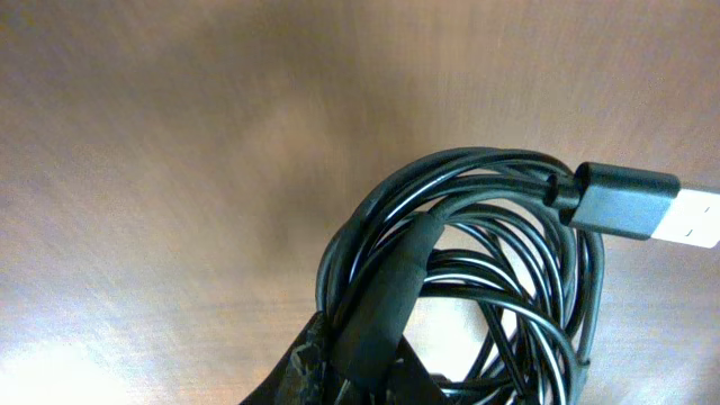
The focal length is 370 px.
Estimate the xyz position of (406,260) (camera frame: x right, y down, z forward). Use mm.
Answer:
(11, 14, 92)

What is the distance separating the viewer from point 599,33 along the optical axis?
0.171m

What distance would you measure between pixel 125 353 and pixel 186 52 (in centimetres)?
14.2

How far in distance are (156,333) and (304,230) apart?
0.280 feet

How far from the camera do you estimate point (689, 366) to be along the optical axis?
0.197 metres

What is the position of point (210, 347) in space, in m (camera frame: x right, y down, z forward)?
(-0.072, 0.069, 0.174)

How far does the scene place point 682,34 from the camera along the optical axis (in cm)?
17.4

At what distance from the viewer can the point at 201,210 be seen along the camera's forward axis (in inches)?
6.53

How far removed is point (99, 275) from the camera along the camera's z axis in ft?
0.543

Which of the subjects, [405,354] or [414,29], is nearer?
[405,354]

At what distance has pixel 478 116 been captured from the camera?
17.1 centimetres

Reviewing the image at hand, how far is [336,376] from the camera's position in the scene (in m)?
0.073

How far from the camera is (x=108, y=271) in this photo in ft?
0.544

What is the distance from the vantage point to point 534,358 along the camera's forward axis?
116 mm

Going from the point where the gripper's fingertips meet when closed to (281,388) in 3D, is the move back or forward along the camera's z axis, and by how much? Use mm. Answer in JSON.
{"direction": "back", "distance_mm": 37}

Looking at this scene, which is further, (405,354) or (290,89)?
(290,89)

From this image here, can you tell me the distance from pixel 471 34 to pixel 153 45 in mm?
141

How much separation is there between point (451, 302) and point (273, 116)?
0.123 meters

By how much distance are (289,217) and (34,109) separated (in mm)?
118

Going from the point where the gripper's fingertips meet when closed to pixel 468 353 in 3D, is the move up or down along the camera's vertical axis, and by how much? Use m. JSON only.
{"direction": "down", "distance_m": 0.043}

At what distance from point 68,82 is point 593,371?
28.9 centimetres

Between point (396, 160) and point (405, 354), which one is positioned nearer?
point (405, 354)

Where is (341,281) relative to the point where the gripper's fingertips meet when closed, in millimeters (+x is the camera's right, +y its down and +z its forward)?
(-4, -13, 0)

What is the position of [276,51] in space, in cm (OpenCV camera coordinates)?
(-3.7, -6.7, 16.0)

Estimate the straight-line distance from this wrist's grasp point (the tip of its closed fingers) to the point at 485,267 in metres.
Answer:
0.046
